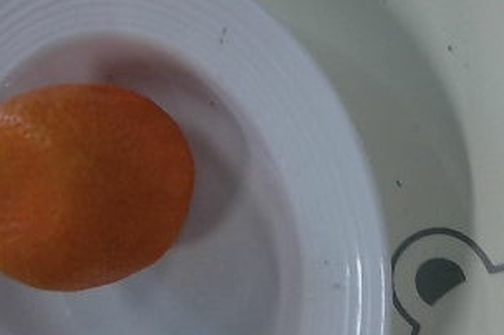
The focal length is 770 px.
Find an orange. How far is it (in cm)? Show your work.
Pixel: (77, 173)
Opposite edges: (75, 85), (75, 289)
Span in pixels = 289 - 85 = 204 px
True span ≈ 6.8 cm
Distance from the camera = focal length * true span / span in pixels = 770 * 6.8 / 204 = 25.7 cm
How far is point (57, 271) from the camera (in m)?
0.248
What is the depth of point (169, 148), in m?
0.269
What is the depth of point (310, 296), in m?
0.243
